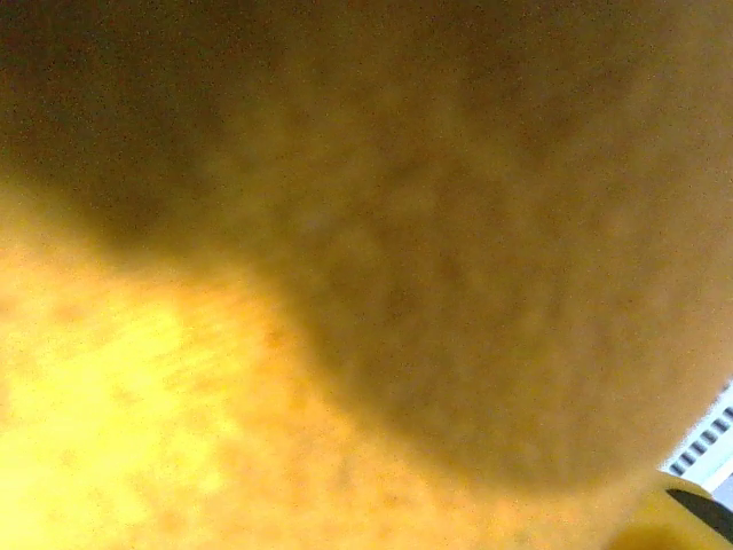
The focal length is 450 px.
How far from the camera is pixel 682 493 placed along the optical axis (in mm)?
63
